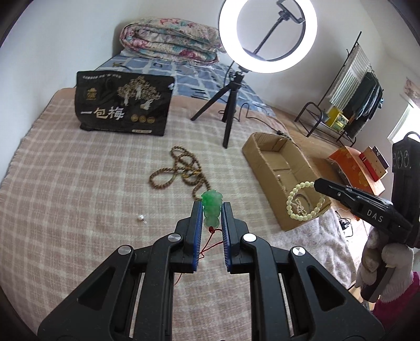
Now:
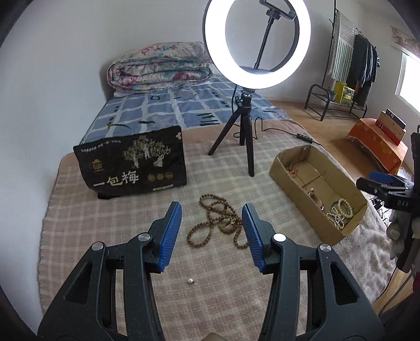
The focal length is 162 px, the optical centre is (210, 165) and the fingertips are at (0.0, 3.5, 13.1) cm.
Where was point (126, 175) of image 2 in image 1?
[113, 110]
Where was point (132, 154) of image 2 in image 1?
[125, 92]
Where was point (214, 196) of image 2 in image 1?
[185, 151]
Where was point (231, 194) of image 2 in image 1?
[201, 153]
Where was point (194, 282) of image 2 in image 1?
[144, 221]
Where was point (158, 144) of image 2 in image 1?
[151, 88]
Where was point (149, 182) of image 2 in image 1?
[131, 122]
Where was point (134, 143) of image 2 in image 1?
[130, 81]
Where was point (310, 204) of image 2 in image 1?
[274, 184]
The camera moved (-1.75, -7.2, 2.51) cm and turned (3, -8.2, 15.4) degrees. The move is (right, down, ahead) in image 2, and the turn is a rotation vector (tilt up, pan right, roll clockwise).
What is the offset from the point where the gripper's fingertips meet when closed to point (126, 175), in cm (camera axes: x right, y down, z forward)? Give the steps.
Match in image 1: (113, 110)
Lens distortion: too large to triangulate
Estimated depth: about 31.1 cm
Right of the camera: about -17.9 cm
Down from the camera: about 2.1 cm
Offset = (right, down, depth) - fingertips = (-17.9, 2.1, 31.1) - (0.0, 3.5, 13.1) = (-17.9, -1.4, 18.0) cm
Between the fingers? no
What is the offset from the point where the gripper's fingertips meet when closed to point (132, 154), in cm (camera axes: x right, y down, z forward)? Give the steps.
Match in image 1: (125, 92)
Lens distortion: too large to triangulate
Estimated depth: about 29.2 cm
Right of the camera: about -15.3 cm
Down from the camera: about -2.1 cm
Offset = (right, down, depth) - fingertips = (-15.3, -2.1, 29.2) - (0.0, 3.5, 13.1) = (-15.3, -5.6, 16.1) cm
Between the fingers? no
